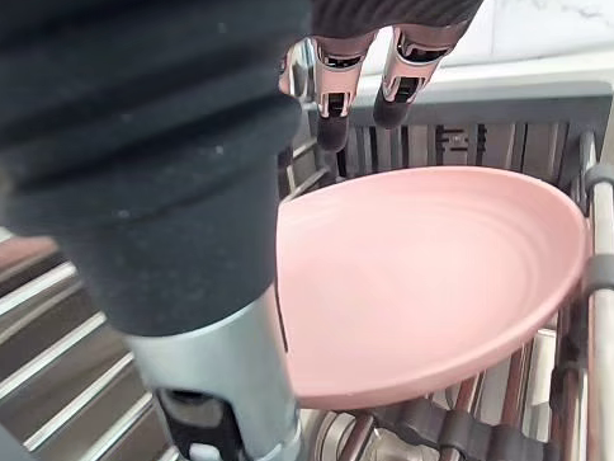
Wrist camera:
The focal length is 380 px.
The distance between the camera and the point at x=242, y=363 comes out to 6 cm.
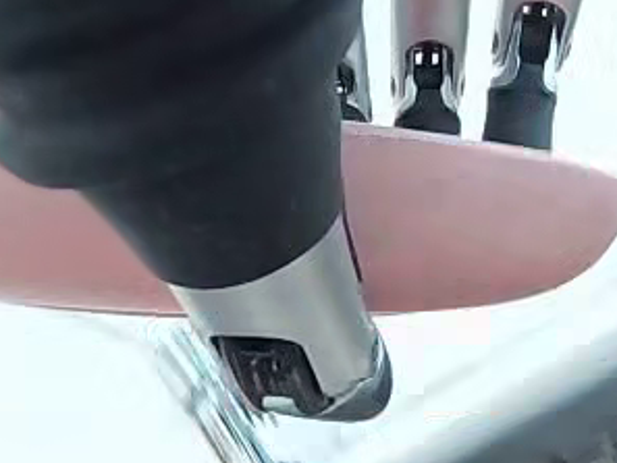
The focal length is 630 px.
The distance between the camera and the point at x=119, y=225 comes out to 7 cm.
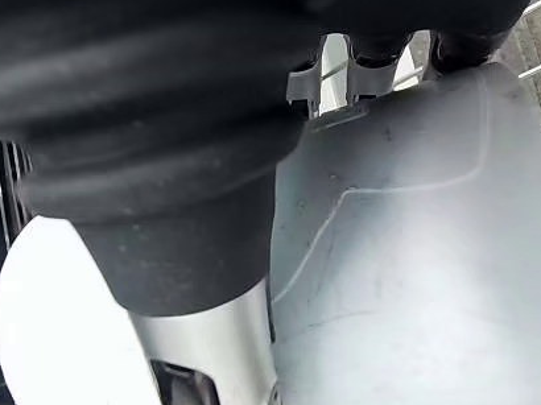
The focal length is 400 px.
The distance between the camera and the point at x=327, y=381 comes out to 9 cm.
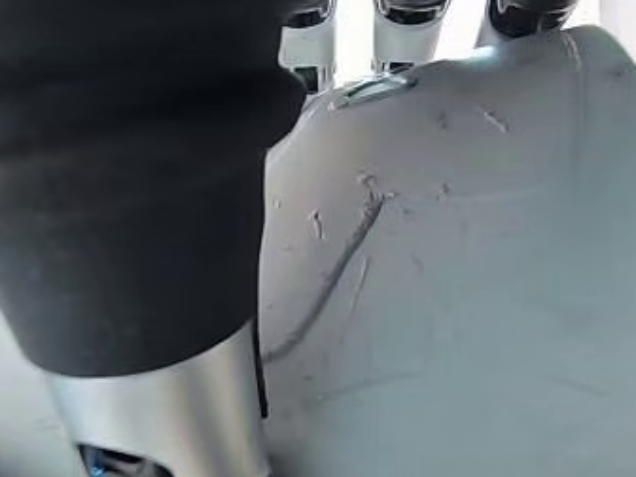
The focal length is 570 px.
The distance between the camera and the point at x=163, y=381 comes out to 6 cm.
